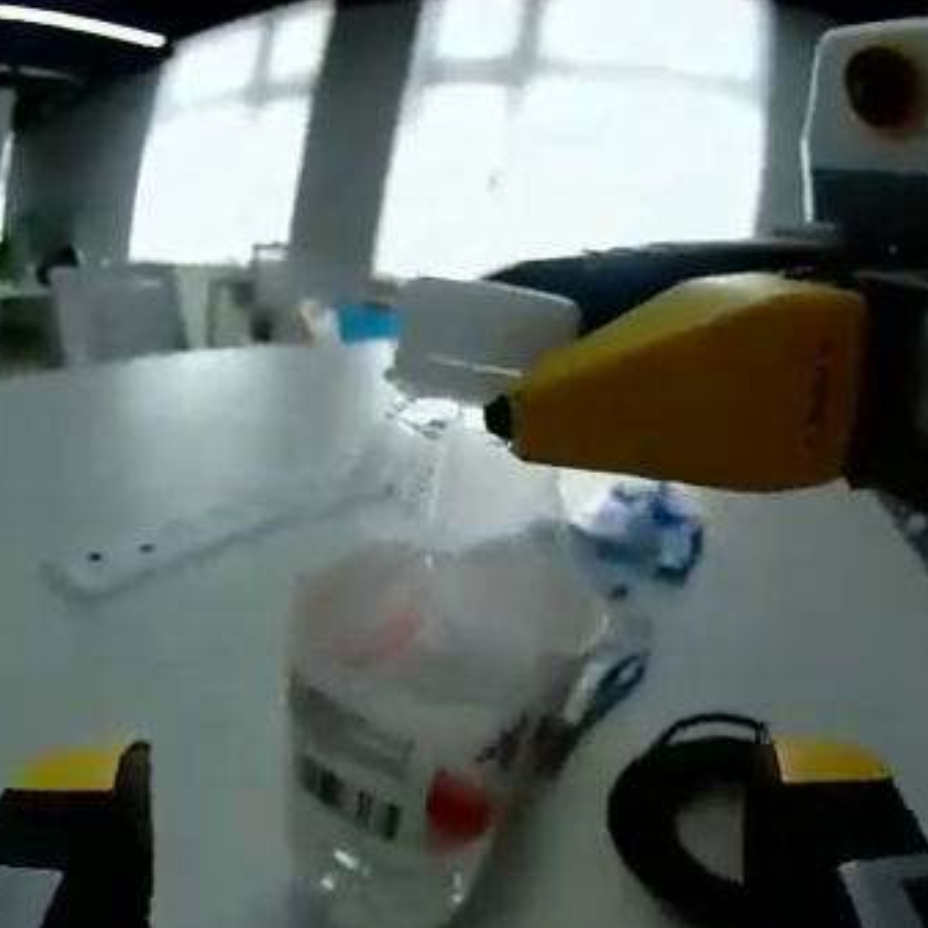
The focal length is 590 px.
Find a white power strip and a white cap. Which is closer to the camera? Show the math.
White power strip: at (185, 544), depth ≈ 34.8 cm
White cap: at (473, 330), depth ≈ 9.4 cm
Comparison: 9.4 < 34.8
Answer: white cap
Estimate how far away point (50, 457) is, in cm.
43.9
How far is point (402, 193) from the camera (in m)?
2.61
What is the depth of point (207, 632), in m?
0.27
